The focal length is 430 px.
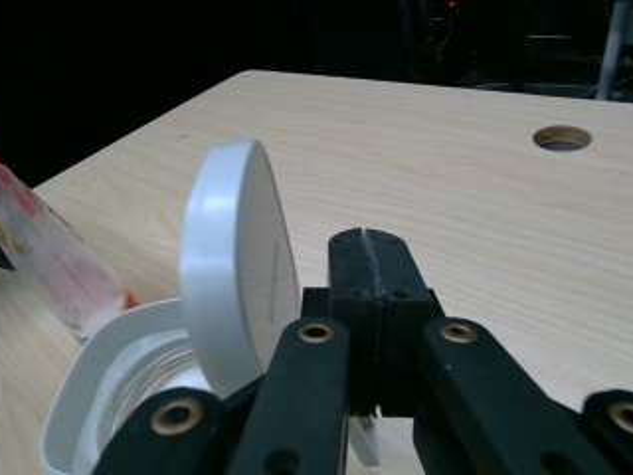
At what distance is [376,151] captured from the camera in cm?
44.4

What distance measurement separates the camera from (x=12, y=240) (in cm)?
22.0

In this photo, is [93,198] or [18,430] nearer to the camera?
[18,430]

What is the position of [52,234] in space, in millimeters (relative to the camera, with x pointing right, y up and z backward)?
(-139, 2, -228)

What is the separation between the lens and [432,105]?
0.495 m

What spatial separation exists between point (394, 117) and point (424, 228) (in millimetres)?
202

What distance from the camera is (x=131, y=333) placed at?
19.3cm

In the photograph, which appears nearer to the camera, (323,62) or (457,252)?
(457,252)

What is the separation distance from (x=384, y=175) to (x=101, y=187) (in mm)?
346

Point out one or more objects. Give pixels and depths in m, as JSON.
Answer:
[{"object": "pouch", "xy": [34, 238], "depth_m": 0.222}, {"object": "upright lid", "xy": [238, 268], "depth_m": 0.089}]

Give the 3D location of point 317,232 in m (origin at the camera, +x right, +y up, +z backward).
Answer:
(0.001, 0.004, -0.366)

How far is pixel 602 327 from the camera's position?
24.2 cm

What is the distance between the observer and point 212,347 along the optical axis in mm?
79

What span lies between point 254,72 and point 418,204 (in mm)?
484

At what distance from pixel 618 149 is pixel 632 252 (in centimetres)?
13.0

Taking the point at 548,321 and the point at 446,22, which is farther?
the point at 446,22

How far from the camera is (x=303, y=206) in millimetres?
399

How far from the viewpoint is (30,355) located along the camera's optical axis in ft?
1.084
